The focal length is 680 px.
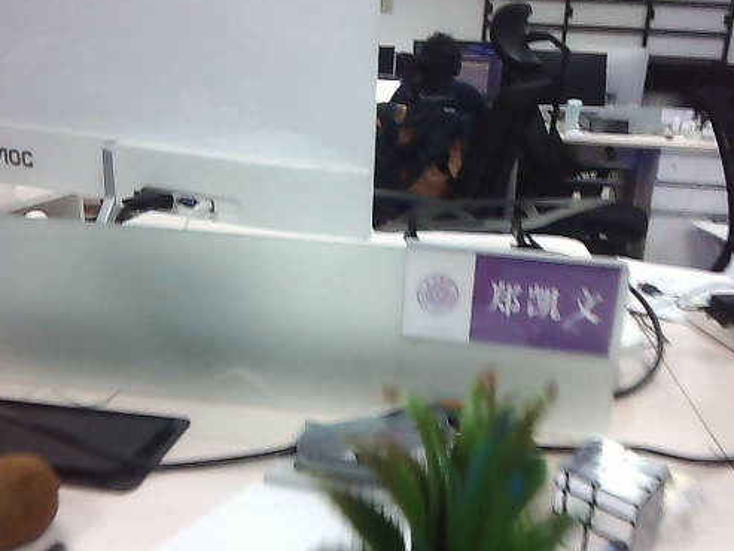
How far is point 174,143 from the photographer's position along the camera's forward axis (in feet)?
2.491

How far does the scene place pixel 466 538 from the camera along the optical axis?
172 mm

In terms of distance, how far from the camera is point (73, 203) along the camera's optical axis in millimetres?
859

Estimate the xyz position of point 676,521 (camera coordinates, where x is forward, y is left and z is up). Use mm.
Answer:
(485, -227, -181)

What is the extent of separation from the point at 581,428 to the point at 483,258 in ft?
0.591

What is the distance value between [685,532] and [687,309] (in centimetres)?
51.8

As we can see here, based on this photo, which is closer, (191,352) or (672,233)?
(191,352)

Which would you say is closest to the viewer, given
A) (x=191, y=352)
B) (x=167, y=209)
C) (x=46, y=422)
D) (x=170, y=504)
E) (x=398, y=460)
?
(x=398, y=460)

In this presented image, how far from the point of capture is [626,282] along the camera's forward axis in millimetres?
546

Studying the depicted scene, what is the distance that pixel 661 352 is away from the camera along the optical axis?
29.65 inches

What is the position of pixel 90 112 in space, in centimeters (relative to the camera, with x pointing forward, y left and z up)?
(78.9, 31.2, 18.4)

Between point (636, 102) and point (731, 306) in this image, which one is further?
point (636, 102)

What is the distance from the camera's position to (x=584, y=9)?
4.478m

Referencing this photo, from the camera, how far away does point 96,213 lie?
32.25 inches

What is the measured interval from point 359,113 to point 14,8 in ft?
1.405

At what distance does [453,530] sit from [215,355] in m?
0.501

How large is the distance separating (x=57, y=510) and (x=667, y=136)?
426.8cm

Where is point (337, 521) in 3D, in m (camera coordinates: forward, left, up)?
(0.479, 0.021, -0.174)

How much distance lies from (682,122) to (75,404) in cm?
424.7

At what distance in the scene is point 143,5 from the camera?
73.2cm

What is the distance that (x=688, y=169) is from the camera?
3972 millimetres

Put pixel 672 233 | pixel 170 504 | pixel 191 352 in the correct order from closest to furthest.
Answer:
pixel 170 504 < pixel 191 352 < pixel 672 233
